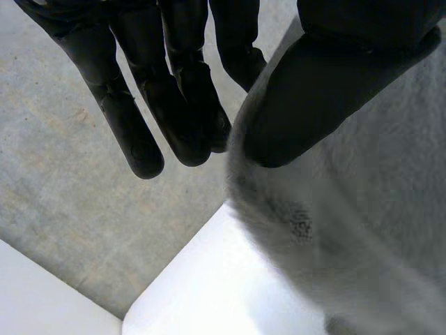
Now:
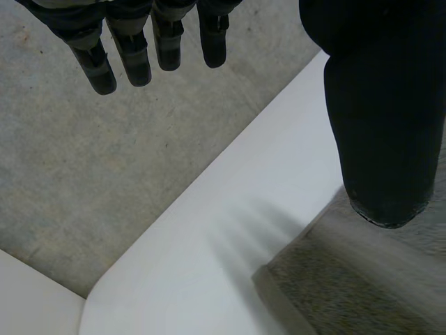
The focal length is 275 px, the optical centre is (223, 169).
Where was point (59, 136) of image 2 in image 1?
[105, 188]
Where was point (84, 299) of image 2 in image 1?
[121, 320]
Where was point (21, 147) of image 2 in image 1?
[76, 197]
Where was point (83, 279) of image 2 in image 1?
[121, 303]
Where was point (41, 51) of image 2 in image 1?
[94, 125]
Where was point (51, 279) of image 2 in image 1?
[95, 303]
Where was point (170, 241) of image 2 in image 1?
[192, 270]
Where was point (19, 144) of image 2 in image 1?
[75, 195]
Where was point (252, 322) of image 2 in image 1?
[255, 326]
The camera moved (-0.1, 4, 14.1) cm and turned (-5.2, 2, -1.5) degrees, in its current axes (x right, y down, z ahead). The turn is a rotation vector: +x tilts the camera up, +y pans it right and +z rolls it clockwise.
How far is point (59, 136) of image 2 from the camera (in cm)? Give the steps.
Match in image 1: (105, 188)
Lens distortion: small
Corrected for the turn = (105, 188) rotated by (5.2, -2, 1.5) degrees = (94, 160)
Shift in x = 94 − 59 = 35 px
Pixels from centre = 94 − 223 = -129 px
Depth = (focal length × move right − pixels from centre × move ahead) / shift = (275 × (-0.1) − (-129) × 14.1) / 35 = (-27.5 − (-1818.9)) / 35 = 1791.4 / 35 = 51.2 cm
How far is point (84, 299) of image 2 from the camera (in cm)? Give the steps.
Match in image 1: (121, 320)
Lens distortion: small
Corrected for the turn = (121, 320) rotated by (5.2, -2, 1.5) degrees = (111, 288)
Shift in x = 111 − 84 = 27 px
Pixels from centre = 111 − 223 = -112 px
Depth = (focal length × move right − pixels from centre × move ahead) / shift = (275 × (-0.1) − (-112) × 14.1) / 27 = (-27.5 − (-1579.2)) / 27 = 1551.7 / 27 = 57.5 cm
